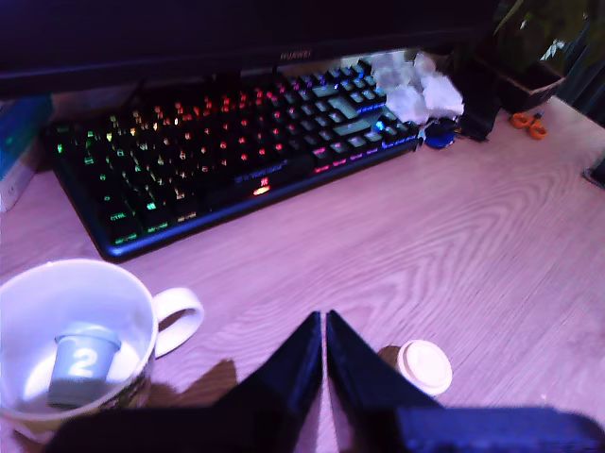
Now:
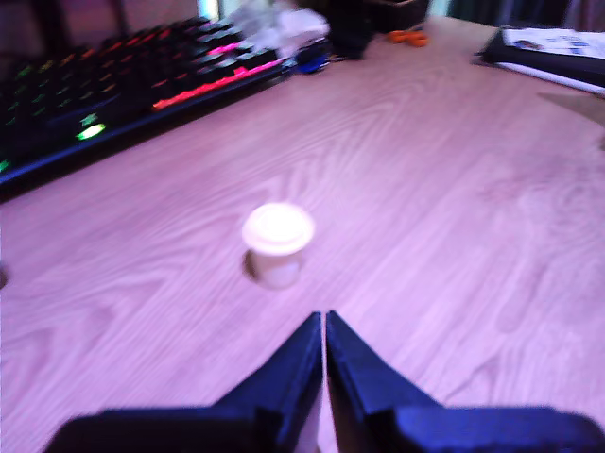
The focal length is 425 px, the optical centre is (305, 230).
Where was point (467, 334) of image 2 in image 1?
out of view
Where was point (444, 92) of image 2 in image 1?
[553, 207]
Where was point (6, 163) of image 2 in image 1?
[194, 213]
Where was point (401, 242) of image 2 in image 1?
[502, 379]
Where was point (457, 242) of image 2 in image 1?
[546, 392]
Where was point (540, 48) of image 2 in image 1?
out of view
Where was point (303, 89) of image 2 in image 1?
[429, 166]
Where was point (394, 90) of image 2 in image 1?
[509, 191]
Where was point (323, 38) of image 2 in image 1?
[456, 118]
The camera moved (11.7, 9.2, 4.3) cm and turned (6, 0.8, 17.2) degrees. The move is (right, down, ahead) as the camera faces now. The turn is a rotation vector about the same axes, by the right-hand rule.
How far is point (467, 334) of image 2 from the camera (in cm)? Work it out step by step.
Match in image 1: out of view, so can't triangulate
Depth ≈ 22.6 cm
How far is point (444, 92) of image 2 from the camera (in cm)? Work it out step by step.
Match in image 1: (553, 207)
Lens distortion: small
Without the rotation = (553, 207) rotated by (-6, -0.8, -17.2) degrees = (532, 181)
Parallax in y = 181 - 92 = 89 px
Pixels from centre = 181 - 230 = -49 px
Depth = (focal length · move down - pixels from centre · move ahead) / parallax = (425 · 9.2 - (-49) · 4.3) / 89 = (3910 - (-210.7)) / 89 = 4120.7 / 89 = 46.3 cm
